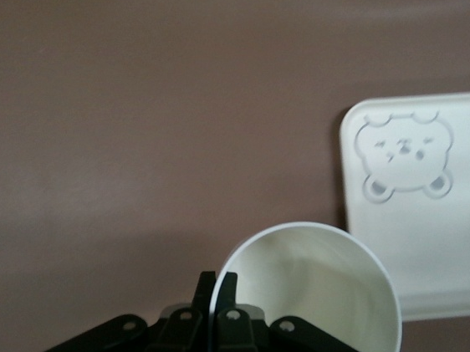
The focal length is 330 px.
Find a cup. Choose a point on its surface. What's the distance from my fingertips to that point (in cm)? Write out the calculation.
Where the fingertips would meet: pixel (217, 302), depth ≈ 16.4 cm
Cup: pixel (310, 272), depth ≈ 18.9 cm
Forward = object depth − fingertip depth = 18.9 − 16.4 = 2.5 cm
Right of the fingertips ≈ 5.3 cm
Down from the fingertips ≈ -0.8 cm
Total distance = √(forward² + right² + down²) = √(2.5² + 5.3² + (-0.8)²) = 5.9 cm
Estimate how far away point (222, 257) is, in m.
0.328
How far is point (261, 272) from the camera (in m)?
0.199
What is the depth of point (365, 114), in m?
0.331
